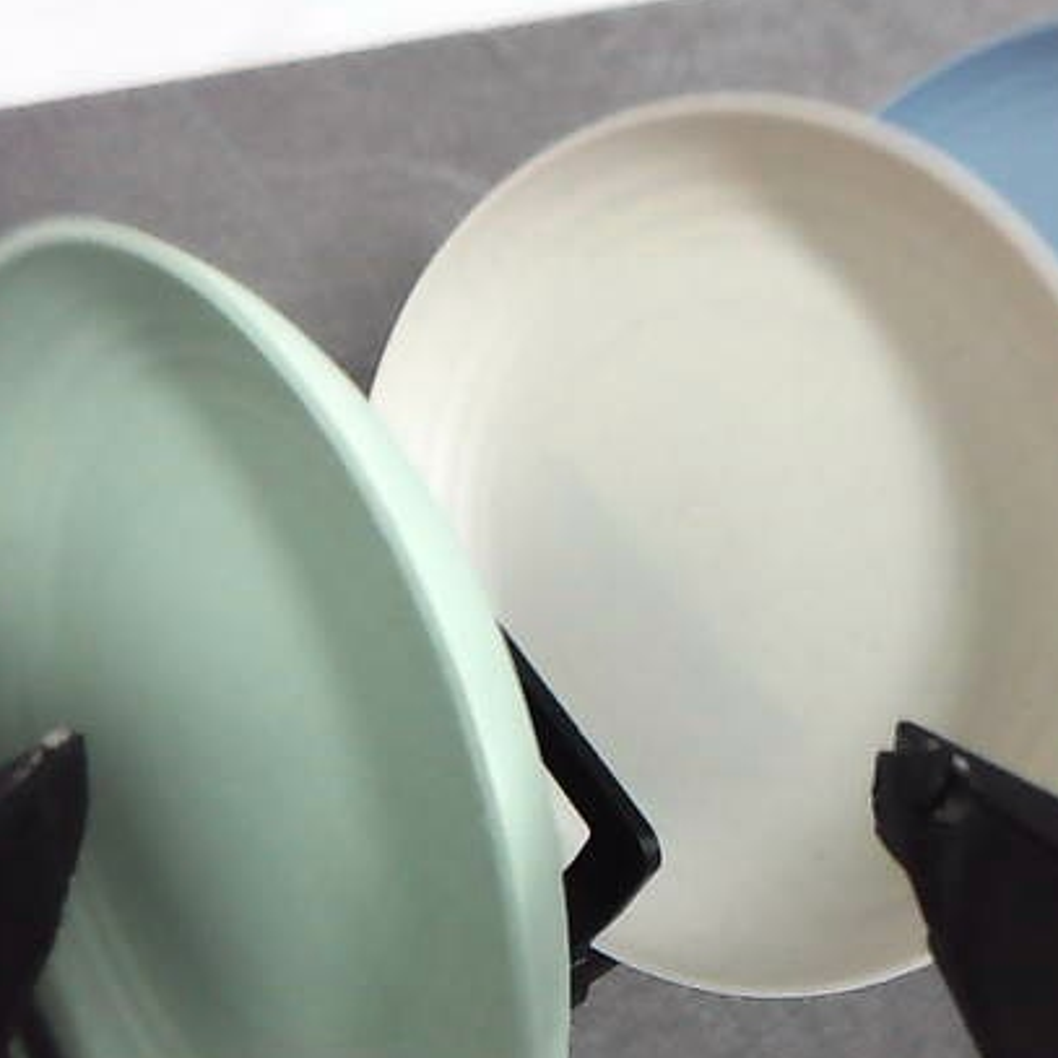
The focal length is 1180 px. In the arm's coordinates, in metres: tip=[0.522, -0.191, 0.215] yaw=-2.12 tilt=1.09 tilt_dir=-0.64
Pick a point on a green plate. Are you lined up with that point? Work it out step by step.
Green plate: at (172, 552)
Going straight down, the gripper lands at: (426, 960)
Error right in the image ~ -0.051 m
Error up in the image ~ 0.082 m
Image right, in the arm's axes = (cos(yaw), sin(yaw)) = (cos(-2.12), sin(-2.12)) = (-0.522, -0.853)
Image up, in the arm's axes = (-sin(yaw), cos(yaw)) = (0.853, -0.522)
Move = error right * image right + error up * image up = -0.051 * (-0.522, -0.853) + 0.082 * (0.853, -0.522) = (0.097, 0.001) m
Target = tip + move = (0.522, -0.191) + (0.097, 0.001) = (0.619, -0.190) m
Length of the move = sqrt(0.097**2 + 0.001**2) = 0.097 m
Lined up (within 0.02 m)? 0.097 >= 0.02, so no
